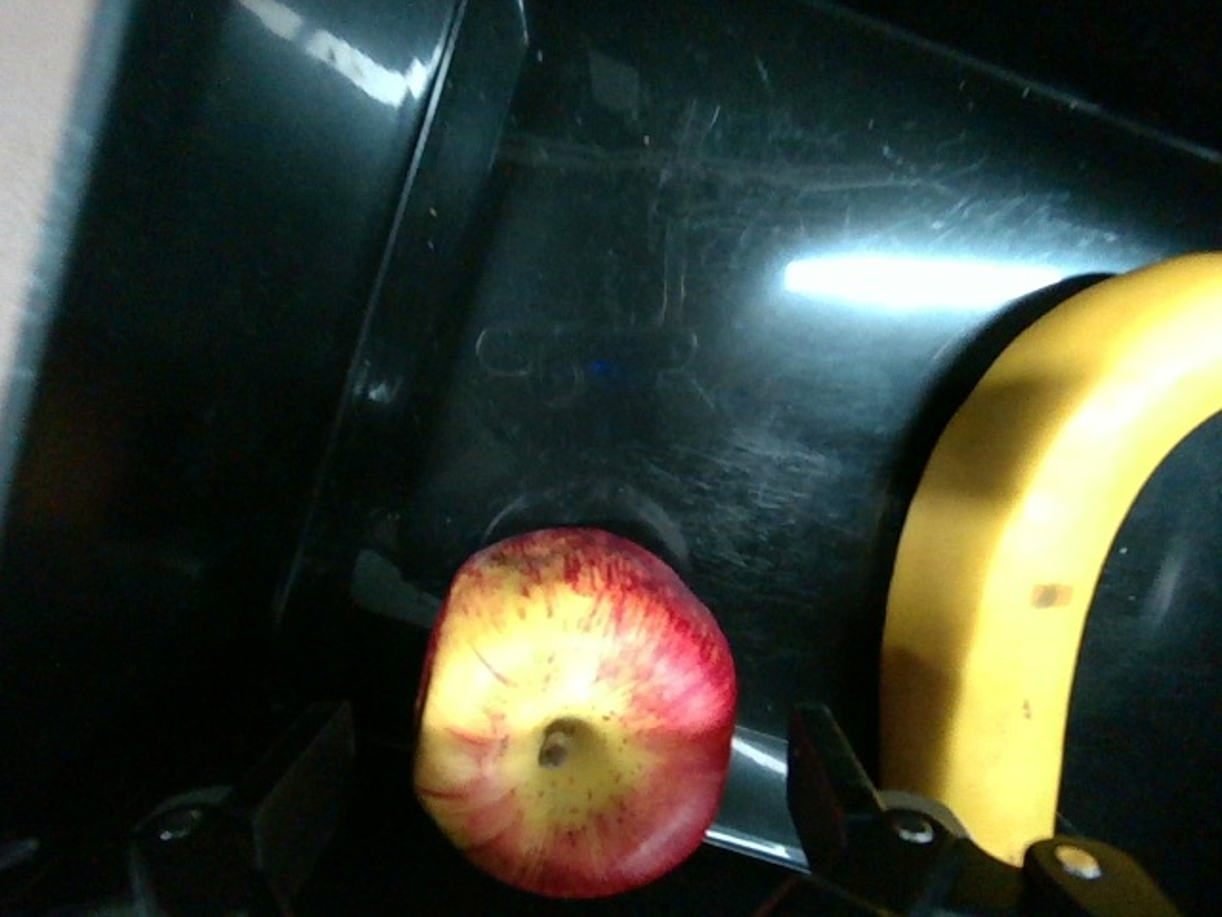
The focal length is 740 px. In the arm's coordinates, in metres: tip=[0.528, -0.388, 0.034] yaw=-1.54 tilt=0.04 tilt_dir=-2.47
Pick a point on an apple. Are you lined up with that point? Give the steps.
Apple: pixel (579, 688)
Spot straight below the gripper: (570, 746)
Error right in the image: about 0.004 m
Error up in the image: about 0.025 m
Image right, in the arm's axes = (cos(yaw), sin(yaw)) = (cos(-1.54), sin(-1.54)) = (0.031, -1.000)
Image up, in the arm's axes = (-sin(yaw), cos(yaw)) = (1.000, 0.031)
Move = error right * image right + error up * image up = 0.004 * (0.031, -1.000) + 0.025 * (1.000, 0.031) = (0.025, -0.003) m
Target = tip + move = (0.528, -0.388) + (0.025, -0.003) = (0.553, -0.391) m
Distance to move = sqrt(0.025^2 + (-0.003)^2) = 0.025 m
Lined up (within 0.02 m)? 0.025 >= 0.02, so no
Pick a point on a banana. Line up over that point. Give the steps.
Banana: pixel (1041, 463)
Spot straight below the gripper: (570, 746)
Error right in the image: about 0.103 m
Error up in the image: about 0.061 m
Image right, in the arm's axes = (cos(yaw), sin(yaw)) = (cos(-1.54), sin(-1.54)) = (0.031, -1.000)
Image up, in the arm's axes = (-sin(yaw), cos(yaw)) = (1.000, 0.031)
Move = error right * image right + error up * image up = 0.103 * (0.031, -1.000) + 0.061 * (1.000, 0.031) = (0.064, -0.101) m
Target = tip + move = (0.528, -0.388) + (0.064, -0.101) = (0.592, -0.489) m
Distance to move = sqrt(0.064^2 + (-0.101)^2) = 0.120 m
Already lined up (within 0.02 m)? 0.120 >= 0.02, so no
